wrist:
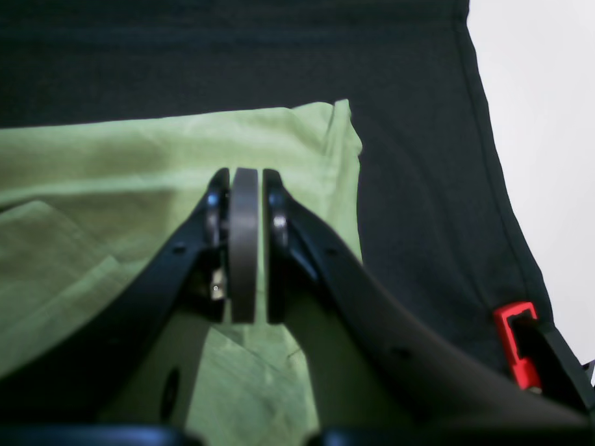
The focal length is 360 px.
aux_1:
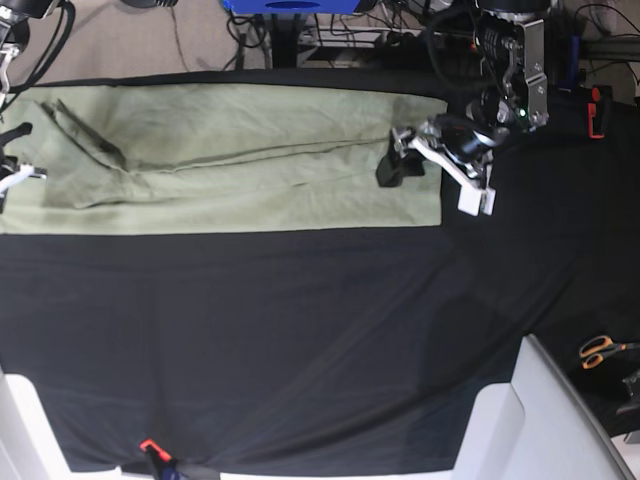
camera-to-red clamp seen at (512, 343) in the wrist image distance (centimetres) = 25.6
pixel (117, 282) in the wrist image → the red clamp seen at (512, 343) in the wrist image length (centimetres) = 25.5
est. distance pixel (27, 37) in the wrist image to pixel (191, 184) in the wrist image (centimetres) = 12.4
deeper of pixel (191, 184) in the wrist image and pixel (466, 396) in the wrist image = pixel (191, 184) in the wrist image
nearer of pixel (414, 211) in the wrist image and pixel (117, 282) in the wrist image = pixel (117, 282) in the wrist image
